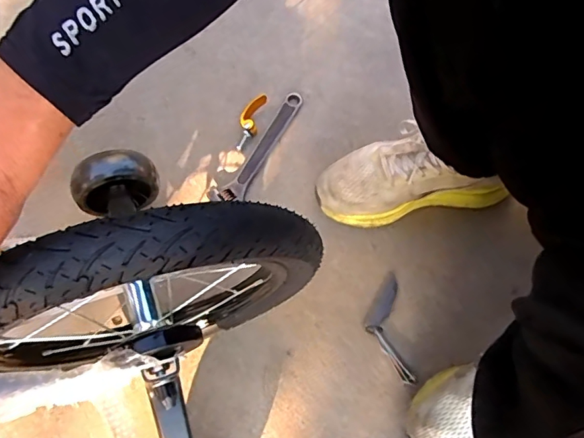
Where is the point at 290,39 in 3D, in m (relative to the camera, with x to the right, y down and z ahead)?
(-0.003, -0.289, 0.782)

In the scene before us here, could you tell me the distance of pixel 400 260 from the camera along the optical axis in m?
0.65

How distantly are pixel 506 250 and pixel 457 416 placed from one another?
0.783ft

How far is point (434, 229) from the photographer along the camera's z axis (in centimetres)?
66.0

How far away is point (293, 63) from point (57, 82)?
54.3 centimetres

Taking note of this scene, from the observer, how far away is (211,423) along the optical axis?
56.5cm

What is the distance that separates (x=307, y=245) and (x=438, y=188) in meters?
0.29

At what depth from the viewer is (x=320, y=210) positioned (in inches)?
25.73

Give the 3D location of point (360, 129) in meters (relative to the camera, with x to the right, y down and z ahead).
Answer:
(0.099, -0.130, 0.708)

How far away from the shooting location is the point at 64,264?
0.28 m

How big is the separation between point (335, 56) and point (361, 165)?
23.3cm

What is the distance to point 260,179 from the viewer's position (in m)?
0.67

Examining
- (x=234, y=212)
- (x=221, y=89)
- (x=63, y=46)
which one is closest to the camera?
(x=63, y=46)

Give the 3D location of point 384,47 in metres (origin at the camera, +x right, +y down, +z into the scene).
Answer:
(0.145, -0.267, 0.760)

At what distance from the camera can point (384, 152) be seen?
0.61 metres

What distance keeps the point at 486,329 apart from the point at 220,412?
13.31 inches

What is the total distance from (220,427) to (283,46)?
56.2 centimetres

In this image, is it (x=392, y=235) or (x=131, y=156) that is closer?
(x=131, y=156)

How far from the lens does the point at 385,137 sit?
0.70 meters

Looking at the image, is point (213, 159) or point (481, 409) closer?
point (481, 409)

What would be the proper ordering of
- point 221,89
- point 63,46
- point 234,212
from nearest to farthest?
point 63,46 < point 234,212 < point 221,89

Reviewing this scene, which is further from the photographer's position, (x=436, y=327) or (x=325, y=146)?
(x=325, y=146)

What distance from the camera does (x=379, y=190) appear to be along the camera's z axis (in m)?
0.61
